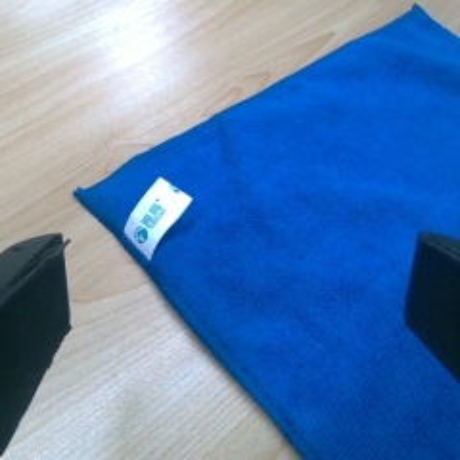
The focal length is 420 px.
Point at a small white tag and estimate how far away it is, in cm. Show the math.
Location: (160, 209)
Edges: (134, 244), (174, 188)
Apparent span = sqrt((174 - 134)**2 + (244 - 188)**2) = 69 px
Actual span ~ 3.3 cm
Depth = focal length * actual span / apparent span = 420 * 3.3 / 69 = 20.1 cm
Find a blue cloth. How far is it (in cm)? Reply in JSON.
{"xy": [411, 138], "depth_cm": 24.6}
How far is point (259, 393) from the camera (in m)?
0.169
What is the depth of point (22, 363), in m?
0.075
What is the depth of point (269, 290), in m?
0.192
